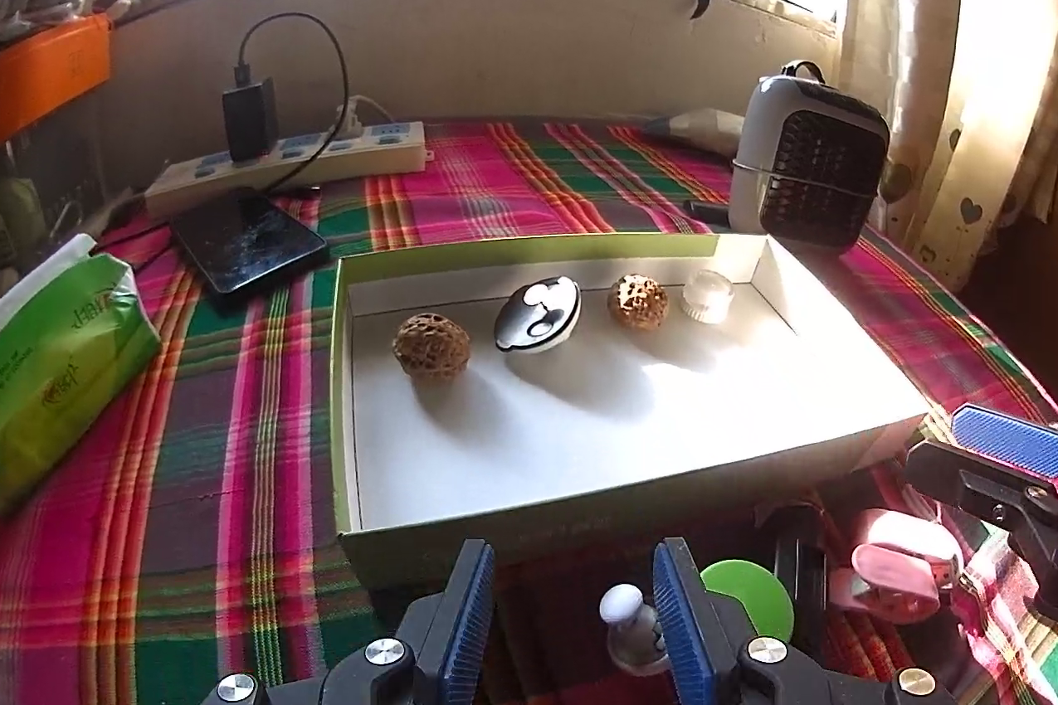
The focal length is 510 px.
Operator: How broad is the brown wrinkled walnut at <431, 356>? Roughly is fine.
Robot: Something like 3 centimeters.
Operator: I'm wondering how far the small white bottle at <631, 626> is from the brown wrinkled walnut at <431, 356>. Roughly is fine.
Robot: Straight line: 12 centimeters.
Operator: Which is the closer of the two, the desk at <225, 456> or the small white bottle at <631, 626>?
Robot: The small white bottle, by the look of it.
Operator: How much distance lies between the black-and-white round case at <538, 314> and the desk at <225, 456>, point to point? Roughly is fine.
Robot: Looks like 15 centimeters.
